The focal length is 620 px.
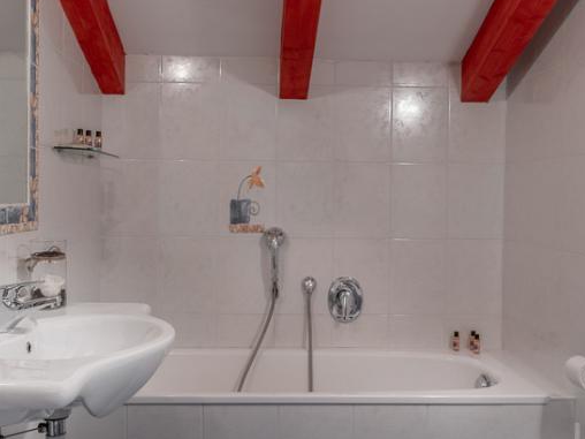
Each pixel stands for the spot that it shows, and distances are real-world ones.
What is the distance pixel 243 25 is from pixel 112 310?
4.86 feet

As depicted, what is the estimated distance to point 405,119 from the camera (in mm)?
3159

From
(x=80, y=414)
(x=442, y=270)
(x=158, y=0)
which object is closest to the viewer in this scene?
(x=80, y=414)

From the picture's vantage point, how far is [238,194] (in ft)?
10.1

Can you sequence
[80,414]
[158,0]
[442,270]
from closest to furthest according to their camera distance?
[80,414]
[158,0]
[442,270]

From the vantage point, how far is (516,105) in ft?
10.1

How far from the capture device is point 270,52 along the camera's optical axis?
3040 millimetres

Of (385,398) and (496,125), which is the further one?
(496,125)

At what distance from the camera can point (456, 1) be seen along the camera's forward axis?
2.76 meters

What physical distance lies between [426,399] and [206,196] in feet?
4.55

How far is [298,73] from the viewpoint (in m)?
2.88

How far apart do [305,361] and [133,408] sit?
1.04m

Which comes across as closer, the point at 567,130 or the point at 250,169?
the point at 567,130

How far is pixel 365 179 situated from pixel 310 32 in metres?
0.85

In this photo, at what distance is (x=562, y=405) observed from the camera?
2.44 meters

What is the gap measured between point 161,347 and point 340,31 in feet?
6.61

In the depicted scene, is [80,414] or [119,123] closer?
[80,414]

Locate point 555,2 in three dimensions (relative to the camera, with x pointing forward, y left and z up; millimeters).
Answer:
(2556, -1000, 830)

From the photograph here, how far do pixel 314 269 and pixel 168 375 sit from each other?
881 mm

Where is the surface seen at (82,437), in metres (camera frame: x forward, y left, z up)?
(2.23, 0.78, -0.81)

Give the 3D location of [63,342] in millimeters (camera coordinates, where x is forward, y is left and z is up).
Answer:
(1635, 625, -337)

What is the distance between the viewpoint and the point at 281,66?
9.31ft

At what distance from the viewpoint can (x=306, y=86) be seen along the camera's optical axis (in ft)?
9.84
